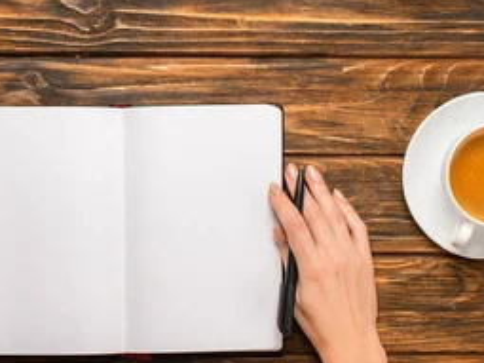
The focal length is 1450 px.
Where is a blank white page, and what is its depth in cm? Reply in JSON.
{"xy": [202, 229], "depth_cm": 122.3}
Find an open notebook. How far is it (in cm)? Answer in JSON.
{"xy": [120, 230], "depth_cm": 122.0}
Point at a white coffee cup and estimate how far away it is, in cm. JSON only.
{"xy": [473, 221], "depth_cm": 118.4}
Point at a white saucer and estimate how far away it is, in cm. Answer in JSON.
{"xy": [433, 164], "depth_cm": 122.0}
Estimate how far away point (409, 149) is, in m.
1.218
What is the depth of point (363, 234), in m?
1.227
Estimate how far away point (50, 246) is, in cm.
121.6
